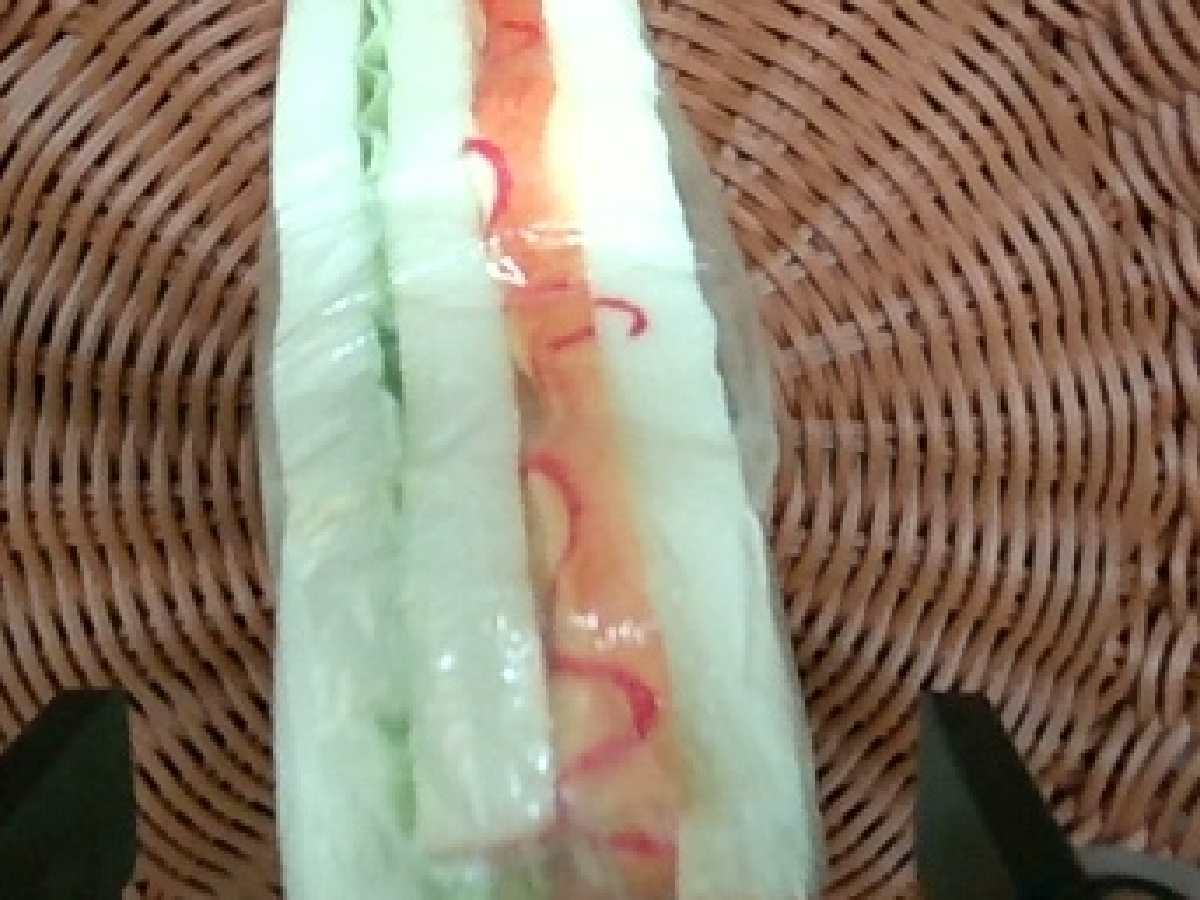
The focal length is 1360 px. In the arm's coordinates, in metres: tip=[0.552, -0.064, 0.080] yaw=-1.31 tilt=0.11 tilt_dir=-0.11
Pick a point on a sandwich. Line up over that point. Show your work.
Sandwich: at (523, 478)
Where the gripper would land: (535, 719)
Gap right in the image ≈ 0.000 m
Gap up in the image ≈ 0.035 m
Image right, in the arm's axes = (cos(yaw), sin(yaw)) = (cos(-1.31), sin(-1.31)) = (0.258, -0.966)
Image up, in the arm's axes = (-sin(yaw), cos(yaw)) = (0.966, 0.258)
Move = gap right × image right + gap up × image up = 0.000 × (0.258, -0.966) + 0.035 × (0.966, 0.258) = (0.034, 0.009) m
Target = tip + move = (0.552, -0.064) + (0.034, 0.009) = (0.586, -0.055) m
Distance to move = √(0.034² + 0.009²) = 0.035 m
Lined up already (within 0.02 m)? 0.035 ≥ 0.02, so no
